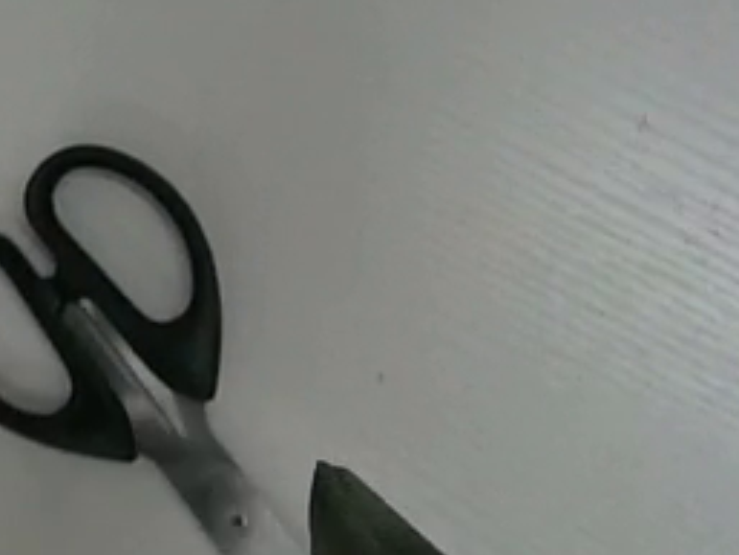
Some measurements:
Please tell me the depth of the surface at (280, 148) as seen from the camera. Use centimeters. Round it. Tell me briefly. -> The estimated depth of the surface at (280, 148) from the camera is 25cm.
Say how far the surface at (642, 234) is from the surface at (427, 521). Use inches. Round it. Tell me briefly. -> The distance from the surface at (642, 234) to the surface at (427, 521) is 3in.
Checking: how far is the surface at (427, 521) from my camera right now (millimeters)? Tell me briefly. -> Seen from the camera, the surface at (427, 521) lies at a depth of 242mm.
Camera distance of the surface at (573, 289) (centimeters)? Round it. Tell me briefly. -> Seen from the camera, the surface at (573, 289) lies at a depth of 25cm.
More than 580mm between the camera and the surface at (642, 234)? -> no
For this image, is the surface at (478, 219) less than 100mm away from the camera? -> no
